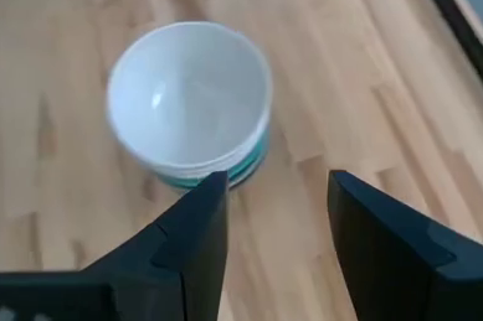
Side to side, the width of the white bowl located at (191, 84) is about 6in.
